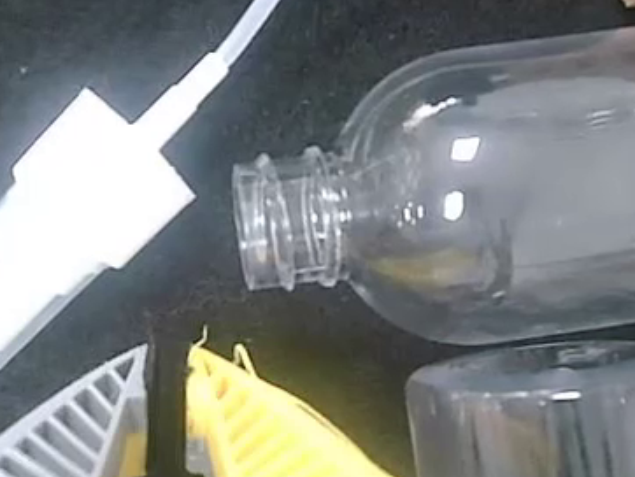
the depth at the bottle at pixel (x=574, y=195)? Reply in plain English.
The bottle at pixel (x=574, y=195) is at a depth of 4.3 in.
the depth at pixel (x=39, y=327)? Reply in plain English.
Pixel (x=39, y=327) is at a depth of 4.8 in.
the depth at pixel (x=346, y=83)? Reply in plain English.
Pixel (x=346, y=83) is at a depth of 5.7 in.
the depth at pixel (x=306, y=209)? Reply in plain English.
Pixel (x=306, y=209) is at a depth of 4.5 in.
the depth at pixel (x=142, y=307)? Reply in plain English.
Pixel (x=142, y=307) is at a depth of 5.4 in.
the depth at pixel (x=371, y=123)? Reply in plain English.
Pixel (x=371, y=123) is at a depth of 4.6 in.
